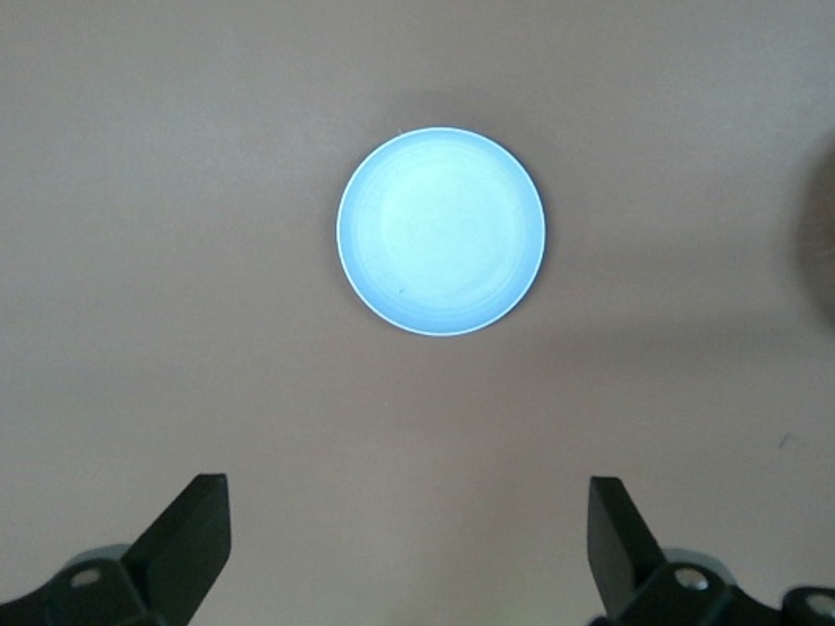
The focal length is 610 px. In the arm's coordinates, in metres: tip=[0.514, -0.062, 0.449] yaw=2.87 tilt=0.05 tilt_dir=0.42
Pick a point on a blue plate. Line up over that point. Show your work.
Blue plate: at (444, 231)
Going straight down, the gripper lands at: (453, 291)
Error right in the picture ≈ -0.007 m
Error up in the picture ≈ 0.059 m
Picture right, in the arm's axes = (cos(yaw), sin(yaw)) = (cos(2.87), sin(2.87)) = (-0.963, 0.268)
Picture up, in the arm's axes = (-sin(yaw), cos(yaw)) = (-0.268, -0.963)
Move = error right * picture right + error up * picture up = -0.007 * (-0.963, 0.268) + 0.059 * (-0.268, -0.963) = (-0.009, -0.059) m
New position = tip + move = (0.514, -0.062) + (-0.009, -0.059) = (0.505, -0.121) m
Distance to move = sqrt((-0.009)^2 + (-0.059)^2) = 0.060 m
Already lined up (within 0.02 m)? 0.060 >= 0.02, so no
